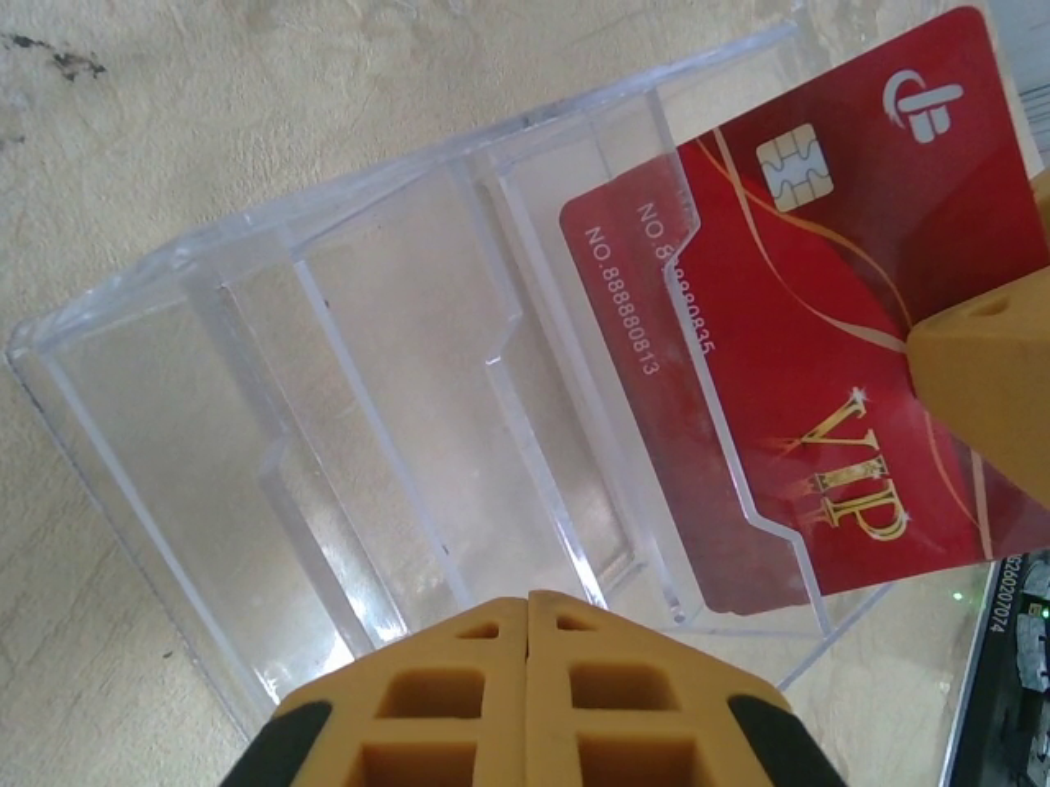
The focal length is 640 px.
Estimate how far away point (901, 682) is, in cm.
25.3
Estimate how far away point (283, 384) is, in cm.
11.6
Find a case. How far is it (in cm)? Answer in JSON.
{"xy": [340, 413], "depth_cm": 12.2}
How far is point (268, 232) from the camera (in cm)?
11.5
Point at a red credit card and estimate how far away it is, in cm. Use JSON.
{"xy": [865, 204], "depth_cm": 9.3}
